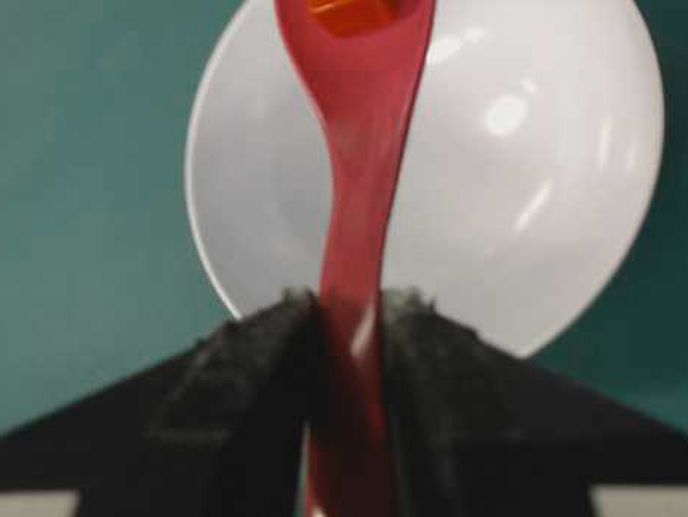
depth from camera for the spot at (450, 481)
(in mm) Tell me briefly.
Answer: The range from the camera to the spot at (450, 481) is 83 millimetres.
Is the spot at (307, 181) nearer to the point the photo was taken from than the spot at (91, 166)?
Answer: yep
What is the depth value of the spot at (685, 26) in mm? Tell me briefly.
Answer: In this image, the depth of the spot at (685, 26) is roughly 321 millimetres.
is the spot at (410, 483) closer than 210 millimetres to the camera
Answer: yep
